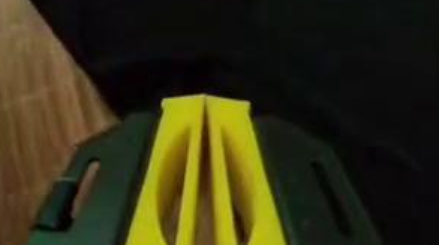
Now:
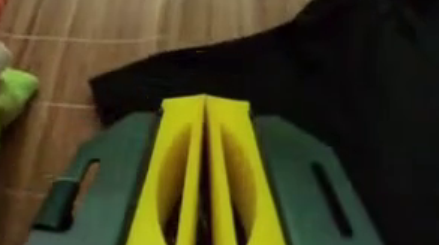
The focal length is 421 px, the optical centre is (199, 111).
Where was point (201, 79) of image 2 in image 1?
out of view
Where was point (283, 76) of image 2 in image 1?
out of view
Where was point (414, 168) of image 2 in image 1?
out of view
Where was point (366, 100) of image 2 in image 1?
out of view
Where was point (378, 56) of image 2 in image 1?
out of view
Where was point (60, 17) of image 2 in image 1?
out of view
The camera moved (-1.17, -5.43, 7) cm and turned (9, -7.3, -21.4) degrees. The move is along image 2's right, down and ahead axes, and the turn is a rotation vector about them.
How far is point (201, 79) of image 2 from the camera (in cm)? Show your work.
Match in image 1: out of view, so can't triangulate
Depth ~ 29.1 cm
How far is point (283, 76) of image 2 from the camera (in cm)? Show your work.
Match in image 1: out of view, so can't triangulate
Depth ~ 30.0 cm
